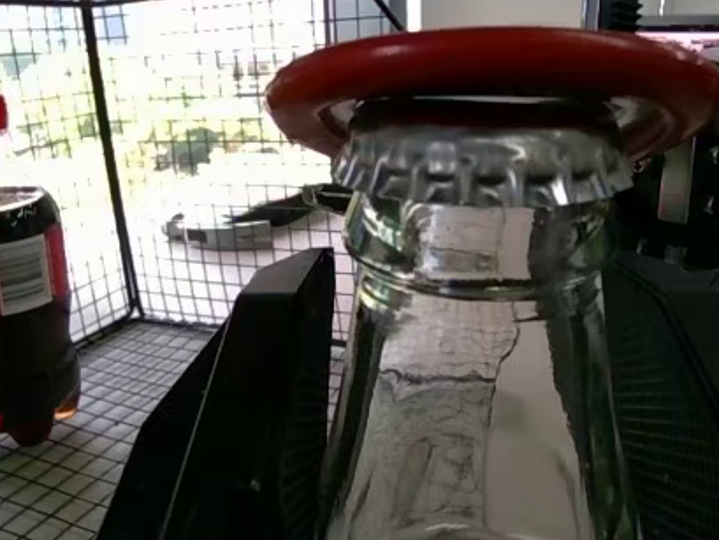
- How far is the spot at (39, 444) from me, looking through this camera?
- About 33.3 cm.
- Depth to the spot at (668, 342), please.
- About 7.3 cm.
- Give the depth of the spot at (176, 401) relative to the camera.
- About 7.4 cm.
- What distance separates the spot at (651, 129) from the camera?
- About 7.3 cm.
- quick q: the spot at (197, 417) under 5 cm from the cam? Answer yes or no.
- No.
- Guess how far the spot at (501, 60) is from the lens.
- About 5.9 cm.
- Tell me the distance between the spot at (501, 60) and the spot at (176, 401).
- About 4.7 cm.
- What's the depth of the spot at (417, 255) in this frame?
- About 7.6 cm.
